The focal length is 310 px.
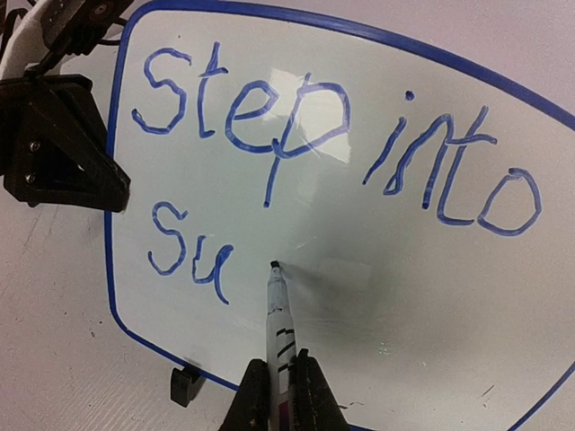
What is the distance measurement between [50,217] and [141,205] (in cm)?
20.9

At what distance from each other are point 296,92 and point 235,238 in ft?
0.23

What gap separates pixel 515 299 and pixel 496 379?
0.06 metres

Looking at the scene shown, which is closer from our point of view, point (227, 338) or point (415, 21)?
point (415, 21)

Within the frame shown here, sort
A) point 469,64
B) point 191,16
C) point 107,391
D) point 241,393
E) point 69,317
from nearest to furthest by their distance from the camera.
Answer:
point 241,393 → point 469,64 → point 191,16 → point 107,391 → point 69,317

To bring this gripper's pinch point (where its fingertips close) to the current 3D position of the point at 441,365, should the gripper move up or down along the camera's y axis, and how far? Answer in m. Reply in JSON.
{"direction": "down", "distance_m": 0.026}

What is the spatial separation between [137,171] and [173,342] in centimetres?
10.9

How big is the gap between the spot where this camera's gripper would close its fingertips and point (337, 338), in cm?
5.7

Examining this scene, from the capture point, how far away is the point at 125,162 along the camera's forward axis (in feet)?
0.48

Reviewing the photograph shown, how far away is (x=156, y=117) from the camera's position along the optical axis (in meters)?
0.13

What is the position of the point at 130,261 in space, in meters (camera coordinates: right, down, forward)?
(-0.088, 0.027, 0.167)

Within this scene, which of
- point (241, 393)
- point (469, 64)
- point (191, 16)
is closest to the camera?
point (241, 393)

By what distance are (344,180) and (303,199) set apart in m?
0.02

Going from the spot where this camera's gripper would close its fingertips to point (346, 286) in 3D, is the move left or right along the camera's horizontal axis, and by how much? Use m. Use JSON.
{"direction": "right", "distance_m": 0.027}

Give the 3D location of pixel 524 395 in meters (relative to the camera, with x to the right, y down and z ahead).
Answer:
(0.149, 0.110, 0.126)

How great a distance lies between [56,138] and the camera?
128 mm

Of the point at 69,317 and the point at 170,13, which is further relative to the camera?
the point at 69,317

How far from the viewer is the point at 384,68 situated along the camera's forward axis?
0.10 metres

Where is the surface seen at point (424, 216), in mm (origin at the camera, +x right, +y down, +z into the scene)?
(57, 0, 114)

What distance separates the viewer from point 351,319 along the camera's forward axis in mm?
138

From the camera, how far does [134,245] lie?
0.531 feet

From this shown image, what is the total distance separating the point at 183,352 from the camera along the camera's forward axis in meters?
0.18

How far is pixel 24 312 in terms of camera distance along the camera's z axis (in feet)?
0.68

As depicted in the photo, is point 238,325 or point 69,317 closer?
point 238,325

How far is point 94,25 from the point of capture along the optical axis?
0.12 metres

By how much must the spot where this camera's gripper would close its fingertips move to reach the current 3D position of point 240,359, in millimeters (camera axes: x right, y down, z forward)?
(-26, 33, 74)

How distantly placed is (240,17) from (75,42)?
98mm
